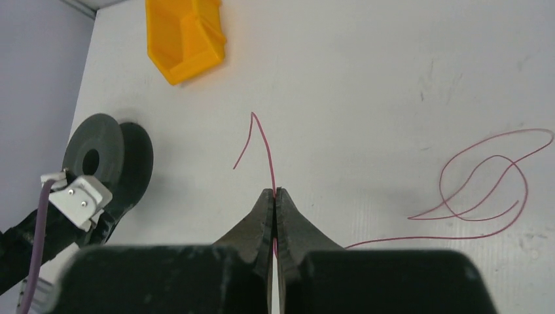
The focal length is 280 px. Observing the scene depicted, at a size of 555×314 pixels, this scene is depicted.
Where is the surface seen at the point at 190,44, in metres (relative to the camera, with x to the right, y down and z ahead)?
(-0.173, -0.229, 0.559)

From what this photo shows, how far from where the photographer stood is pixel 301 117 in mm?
425

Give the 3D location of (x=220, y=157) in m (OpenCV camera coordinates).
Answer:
(-0.097, -0.004, 0.482)

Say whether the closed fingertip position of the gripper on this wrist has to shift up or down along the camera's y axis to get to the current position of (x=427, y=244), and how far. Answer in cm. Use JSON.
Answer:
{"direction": "down", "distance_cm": 8.1}

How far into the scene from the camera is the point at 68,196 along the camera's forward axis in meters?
0.34

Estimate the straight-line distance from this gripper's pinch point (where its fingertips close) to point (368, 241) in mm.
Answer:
248

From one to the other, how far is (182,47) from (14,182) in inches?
20.70

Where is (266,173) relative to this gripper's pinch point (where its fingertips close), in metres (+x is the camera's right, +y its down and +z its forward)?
(-0.016, 0.004, 0.287)

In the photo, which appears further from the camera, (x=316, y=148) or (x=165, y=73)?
(x=165, y=73)

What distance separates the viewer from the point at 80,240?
37.9 cm

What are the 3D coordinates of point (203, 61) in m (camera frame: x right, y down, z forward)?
(-0.129, -0.169, 0.484)

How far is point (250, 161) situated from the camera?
452mm

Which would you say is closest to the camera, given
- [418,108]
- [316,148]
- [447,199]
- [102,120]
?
[447,199]

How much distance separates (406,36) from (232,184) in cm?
33.1

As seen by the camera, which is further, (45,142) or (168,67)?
(45,142)

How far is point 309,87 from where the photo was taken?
42.7cm

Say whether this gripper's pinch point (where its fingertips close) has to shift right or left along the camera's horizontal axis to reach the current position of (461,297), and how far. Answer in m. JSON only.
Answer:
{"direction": "right", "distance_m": 0.020}

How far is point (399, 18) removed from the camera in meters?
0.38

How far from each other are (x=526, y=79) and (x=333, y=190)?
0.25 meters

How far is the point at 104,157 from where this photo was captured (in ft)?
1.73

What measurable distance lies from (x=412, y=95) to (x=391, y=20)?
0.12m

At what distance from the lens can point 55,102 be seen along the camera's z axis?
0.73m

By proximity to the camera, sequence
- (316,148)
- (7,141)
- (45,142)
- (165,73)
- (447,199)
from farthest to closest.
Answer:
(45,142)
(7,141)
(165,73)
(316,148)
(447,199)

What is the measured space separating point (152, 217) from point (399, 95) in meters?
0.47

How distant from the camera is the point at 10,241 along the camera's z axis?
317 mm

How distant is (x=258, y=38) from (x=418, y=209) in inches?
14.47

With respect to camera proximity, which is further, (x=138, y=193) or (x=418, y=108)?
(x=138, y=193)
